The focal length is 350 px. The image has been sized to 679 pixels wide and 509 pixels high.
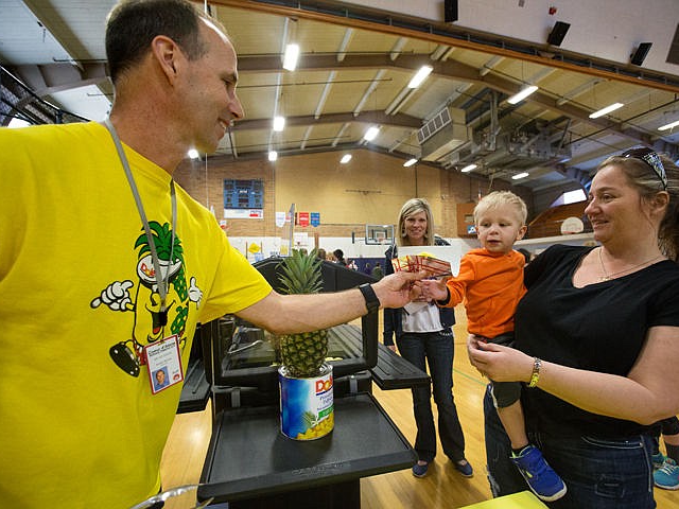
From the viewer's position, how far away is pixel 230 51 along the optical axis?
3.34 feet

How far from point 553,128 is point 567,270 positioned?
43.3 ft

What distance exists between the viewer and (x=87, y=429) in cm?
75

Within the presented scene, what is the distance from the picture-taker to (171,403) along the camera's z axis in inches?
36.8

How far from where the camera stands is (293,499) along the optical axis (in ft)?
4.46

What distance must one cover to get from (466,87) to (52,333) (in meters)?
11.3

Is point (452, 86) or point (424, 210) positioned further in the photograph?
point (452, 86)

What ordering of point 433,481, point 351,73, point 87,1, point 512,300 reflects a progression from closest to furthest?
point 512,300 → point 433,481 → point 87,1 → point 351,73

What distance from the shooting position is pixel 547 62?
16.7 ft

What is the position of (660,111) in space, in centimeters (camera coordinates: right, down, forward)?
(937, -416, 982)

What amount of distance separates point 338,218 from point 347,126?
364cm

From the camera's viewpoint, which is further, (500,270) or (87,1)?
(87,1)

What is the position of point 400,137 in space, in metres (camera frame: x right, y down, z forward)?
(2.44, -4.66, 13.73)

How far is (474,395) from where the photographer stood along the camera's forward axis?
3.81 metres

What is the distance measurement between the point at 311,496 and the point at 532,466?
0.84 meters

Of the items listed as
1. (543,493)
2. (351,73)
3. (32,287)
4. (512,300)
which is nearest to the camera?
(32,287)

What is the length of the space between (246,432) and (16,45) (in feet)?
23.8

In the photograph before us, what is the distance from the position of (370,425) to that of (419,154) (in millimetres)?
14727

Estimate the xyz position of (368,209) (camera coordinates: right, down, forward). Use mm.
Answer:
(1254, -1906, 14653)

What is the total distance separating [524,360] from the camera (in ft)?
2.95

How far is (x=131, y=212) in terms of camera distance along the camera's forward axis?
85 centimetres

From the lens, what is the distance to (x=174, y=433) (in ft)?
10.3

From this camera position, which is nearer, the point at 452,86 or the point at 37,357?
the point at 37,357
